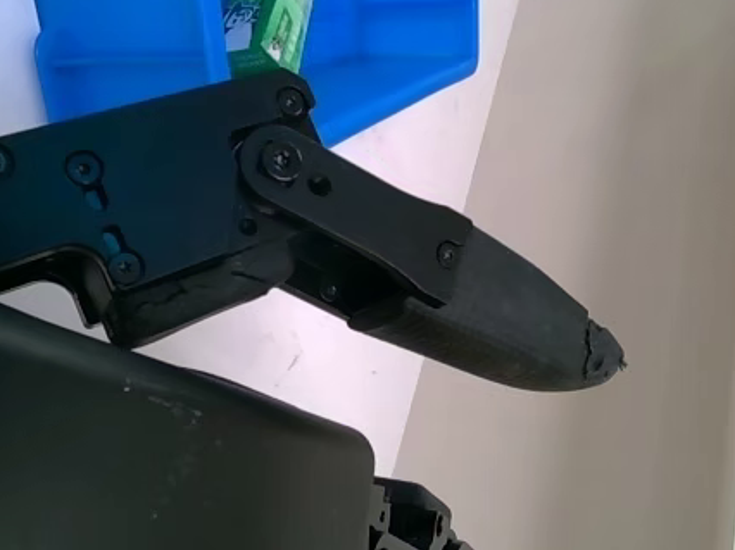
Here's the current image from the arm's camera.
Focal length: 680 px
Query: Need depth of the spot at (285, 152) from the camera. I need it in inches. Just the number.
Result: 3.2
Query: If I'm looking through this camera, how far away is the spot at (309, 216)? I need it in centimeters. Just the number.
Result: 8.1
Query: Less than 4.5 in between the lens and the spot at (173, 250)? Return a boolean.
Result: true
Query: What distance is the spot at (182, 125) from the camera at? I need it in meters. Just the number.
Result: 0.076
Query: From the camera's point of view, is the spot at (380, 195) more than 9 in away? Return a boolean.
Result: false
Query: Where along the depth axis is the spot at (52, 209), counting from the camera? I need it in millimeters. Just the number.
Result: 68
